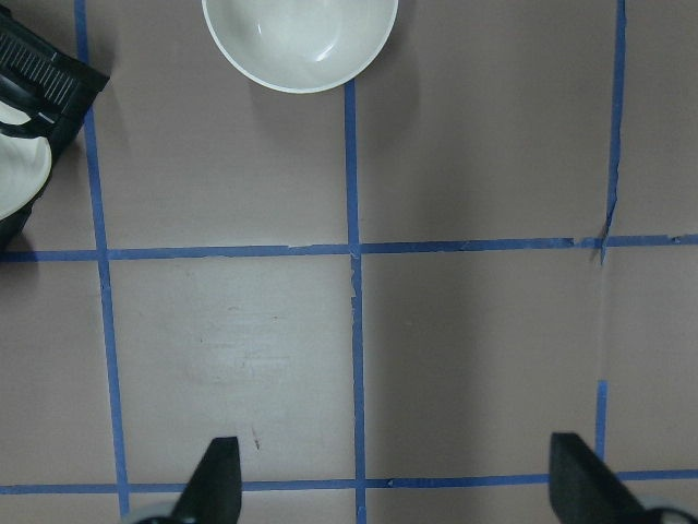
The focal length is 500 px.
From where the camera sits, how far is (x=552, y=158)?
0.466 meters

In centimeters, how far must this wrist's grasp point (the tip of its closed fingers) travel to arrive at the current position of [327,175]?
34.2

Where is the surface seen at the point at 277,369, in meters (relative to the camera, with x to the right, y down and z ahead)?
(-0.075, 0.107, 0.497)

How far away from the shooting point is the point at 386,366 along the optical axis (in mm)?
496

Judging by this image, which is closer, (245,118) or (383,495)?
(245,118)

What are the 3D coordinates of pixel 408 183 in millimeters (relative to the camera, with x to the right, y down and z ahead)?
(51, -72, 472)

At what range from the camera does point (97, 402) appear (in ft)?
1.647

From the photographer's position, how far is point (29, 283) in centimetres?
48.6

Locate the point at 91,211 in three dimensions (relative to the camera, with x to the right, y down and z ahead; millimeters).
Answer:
(-248, -47, 476)

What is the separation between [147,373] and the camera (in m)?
0.498

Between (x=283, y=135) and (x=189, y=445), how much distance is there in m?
0.321

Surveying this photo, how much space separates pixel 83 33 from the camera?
454 millimetres

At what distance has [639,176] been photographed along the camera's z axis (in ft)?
1.532

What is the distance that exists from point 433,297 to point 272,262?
159mm

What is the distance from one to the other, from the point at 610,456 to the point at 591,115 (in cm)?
33.7

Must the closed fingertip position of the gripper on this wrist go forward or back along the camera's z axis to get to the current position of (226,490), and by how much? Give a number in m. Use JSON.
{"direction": "back", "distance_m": 0.029}

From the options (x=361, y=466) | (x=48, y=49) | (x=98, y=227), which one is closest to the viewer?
(x=48, y=49)

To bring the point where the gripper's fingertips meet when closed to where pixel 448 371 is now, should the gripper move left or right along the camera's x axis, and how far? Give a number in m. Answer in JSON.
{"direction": "right", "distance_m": 0.082}

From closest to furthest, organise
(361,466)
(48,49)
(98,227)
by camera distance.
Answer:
(48,49) < (98,227) < (361,466)

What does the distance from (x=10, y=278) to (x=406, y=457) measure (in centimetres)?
42.6

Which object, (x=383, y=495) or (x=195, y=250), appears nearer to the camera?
(x=195, y=250)

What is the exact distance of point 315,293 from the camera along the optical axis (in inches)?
19.15

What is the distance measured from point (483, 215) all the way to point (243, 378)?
0.922 ft

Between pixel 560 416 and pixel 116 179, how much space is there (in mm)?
487

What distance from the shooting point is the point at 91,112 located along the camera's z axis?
0.463m

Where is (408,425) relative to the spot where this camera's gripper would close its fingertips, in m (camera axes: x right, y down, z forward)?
(0.043, 0.105, 0.344)

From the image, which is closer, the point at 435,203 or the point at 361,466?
the point at 435,203
